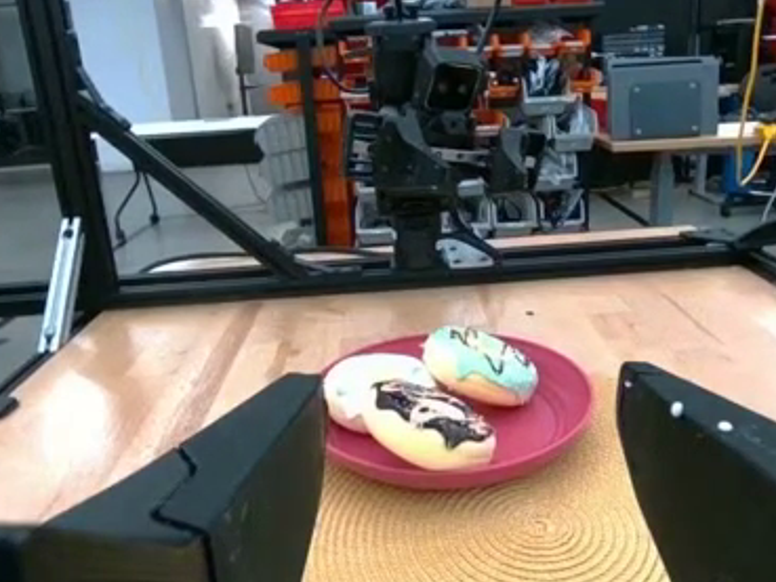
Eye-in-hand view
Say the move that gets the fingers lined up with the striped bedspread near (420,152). No striped bedspread in this image
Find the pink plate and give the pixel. (552,425)
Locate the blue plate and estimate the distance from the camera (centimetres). Can't see any blue plate
